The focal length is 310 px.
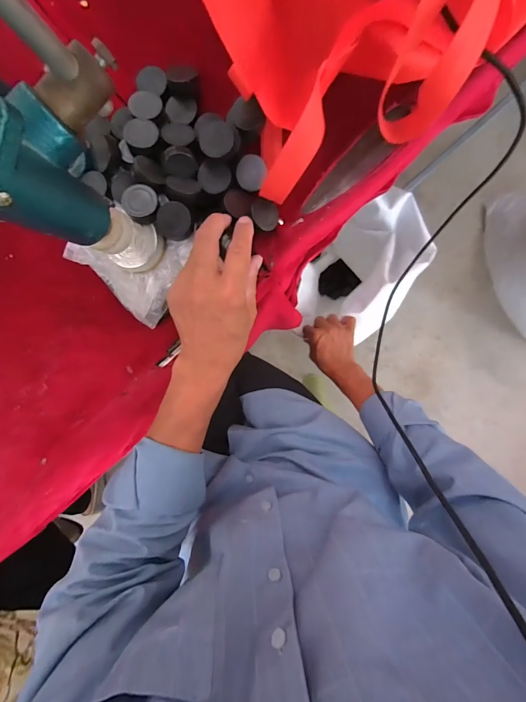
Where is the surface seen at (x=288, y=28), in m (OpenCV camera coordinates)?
(0.022, -0.274, 0.265)

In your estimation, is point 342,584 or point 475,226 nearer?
point 342,584

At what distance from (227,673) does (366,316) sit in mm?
536

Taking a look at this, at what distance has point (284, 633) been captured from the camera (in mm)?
214

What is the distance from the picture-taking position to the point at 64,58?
16.5 cm

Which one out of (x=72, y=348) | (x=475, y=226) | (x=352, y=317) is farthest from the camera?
(x=475, y=226)

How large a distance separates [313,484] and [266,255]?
0.927 ft

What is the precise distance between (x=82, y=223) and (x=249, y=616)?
321 mm

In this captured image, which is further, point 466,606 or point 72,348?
point 72,348

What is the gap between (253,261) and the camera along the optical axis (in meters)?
0.321

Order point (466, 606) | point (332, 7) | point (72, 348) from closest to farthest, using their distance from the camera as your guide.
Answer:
point (466, 606) → point (332, 7) → point (72, 348)

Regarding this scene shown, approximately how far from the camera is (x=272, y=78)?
276 mm

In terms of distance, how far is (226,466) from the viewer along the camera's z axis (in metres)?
0.437

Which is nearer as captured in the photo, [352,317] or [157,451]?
[157,451]

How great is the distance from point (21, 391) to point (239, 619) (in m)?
0.362

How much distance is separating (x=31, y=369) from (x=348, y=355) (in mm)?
469

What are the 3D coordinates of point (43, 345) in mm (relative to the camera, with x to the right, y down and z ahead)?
(-264, -6, 374)

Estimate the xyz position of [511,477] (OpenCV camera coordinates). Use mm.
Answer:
(777, 396, 972)

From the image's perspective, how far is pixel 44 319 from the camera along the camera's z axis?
378 mm

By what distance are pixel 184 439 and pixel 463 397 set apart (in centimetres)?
99.3

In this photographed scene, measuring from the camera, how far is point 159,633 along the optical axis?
21.3 cm

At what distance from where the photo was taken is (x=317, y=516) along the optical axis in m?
0.350

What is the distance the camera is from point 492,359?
3.203 ft
